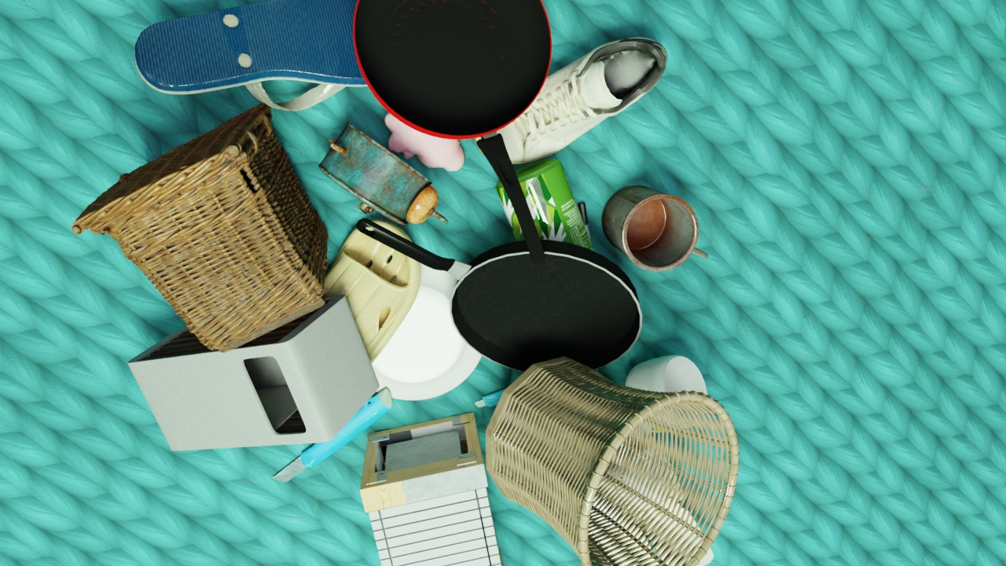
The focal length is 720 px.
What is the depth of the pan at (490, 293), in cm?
83.3
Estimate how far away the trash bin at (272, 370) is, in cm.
80.6
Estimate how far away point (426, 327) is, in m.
0.905
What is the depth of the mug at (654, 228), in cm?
87.0
